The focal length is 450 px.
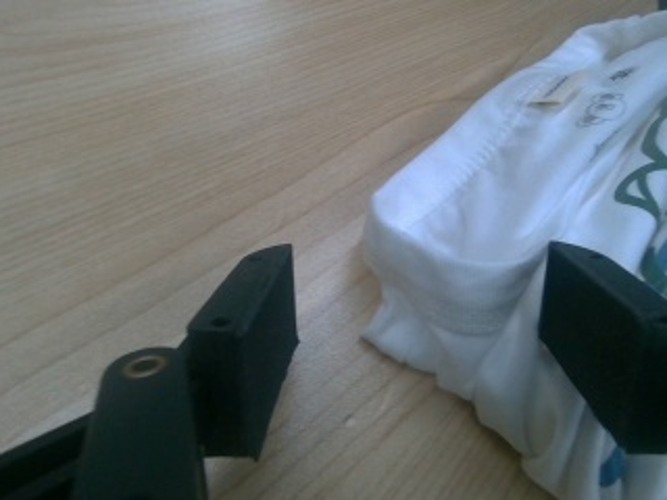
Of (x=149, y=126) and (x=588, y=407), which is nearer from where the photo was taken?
(x=588, y=407)

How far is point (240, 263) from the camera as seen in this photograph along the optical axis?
93mm

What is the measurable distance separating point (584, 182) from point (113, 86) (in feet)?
0.498

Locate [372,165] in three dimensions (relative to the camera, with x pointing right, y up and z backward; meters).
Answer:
(0.014, 0.030, -0.160)

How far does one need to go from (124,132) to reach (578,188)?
138 millimetres

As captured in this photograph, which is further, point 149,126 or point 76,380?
point 149,126

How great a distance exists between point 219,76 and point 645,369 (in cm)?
16.0

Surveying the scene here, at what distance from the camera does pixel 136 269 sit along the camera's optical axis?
0.131 meters

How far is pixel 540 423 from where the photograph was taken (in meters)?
0.102

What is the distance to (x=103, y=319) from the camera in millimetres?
124

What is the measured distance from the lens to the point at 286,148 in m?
0.158

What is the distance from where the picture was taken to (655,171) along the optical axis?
0.361 feet

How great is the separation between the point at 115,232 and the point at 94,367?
1.53 inches

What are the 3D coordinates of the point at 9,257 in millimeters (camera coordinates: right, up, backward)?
(-86, -2, -128)

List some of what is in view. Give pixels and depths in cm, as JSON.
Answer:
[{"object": "T-shirt", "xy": [557, 207], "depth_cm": 10.8}]

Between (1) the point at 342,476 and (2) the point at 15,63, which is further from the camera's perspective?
(2) the point at 15,63

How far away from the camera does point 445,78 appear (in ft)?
0.616

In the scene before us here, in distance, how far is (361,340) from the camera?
130 mm
